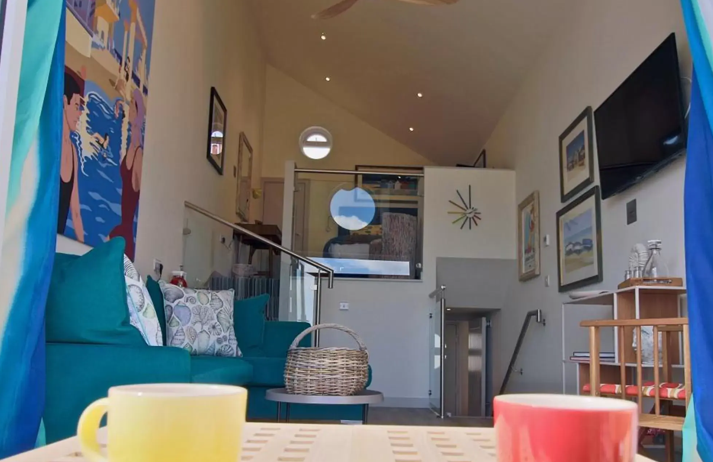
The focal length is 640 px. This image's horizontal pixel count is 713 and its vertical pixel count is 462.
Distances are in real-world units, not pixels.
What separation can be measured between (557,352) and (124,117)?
3464 mm

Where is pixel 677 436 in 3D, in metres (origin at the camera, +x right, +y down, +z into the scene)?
(1.51, 0.97, 2.93)

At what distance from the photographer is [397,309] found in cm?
663

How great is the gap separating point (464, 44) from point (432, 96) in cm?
149

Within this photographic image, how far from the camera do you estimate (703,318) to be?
185 cm

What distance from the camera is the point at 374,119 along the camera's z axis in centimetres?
957

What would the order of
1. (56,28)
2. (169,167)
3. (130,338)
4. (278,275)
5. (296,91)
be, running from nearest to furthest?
(56,28), (130,338), (169,167), (278,275), (296,91)

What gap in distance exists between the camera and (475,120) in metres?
7.84

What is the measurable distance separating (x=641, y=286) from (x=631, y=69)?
1618mm

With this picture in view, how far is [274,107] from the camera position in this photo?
31.9 ft

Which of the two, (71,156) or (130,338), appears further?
(71,156)

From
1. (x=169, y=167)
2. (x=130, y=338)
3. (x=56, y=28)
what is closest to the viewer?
(x=56, y=28)

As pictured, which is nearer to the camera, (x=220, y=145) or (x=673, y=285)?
(x=673, y=285)

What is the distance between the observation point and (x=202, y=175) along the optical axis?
5276 millimetres

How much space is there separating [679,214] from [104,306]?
2687 mm

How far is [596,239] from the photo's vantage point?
428cm

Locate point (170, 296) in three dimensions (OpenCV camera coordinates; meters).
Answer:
(-1.08, 0.38, 3.73)

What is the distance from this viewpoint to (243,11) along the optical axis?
23.2ft

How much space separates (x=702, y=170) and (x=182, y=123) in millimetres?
3611

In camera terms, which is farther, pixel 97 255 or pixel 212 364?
pixel 212 364

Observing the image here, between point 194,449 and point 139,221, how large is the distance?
11.8ft

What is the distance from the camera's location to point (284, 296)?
549cm

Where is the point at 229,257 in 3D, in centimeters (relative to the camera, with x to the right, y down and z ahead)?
(-108, 23, 544)
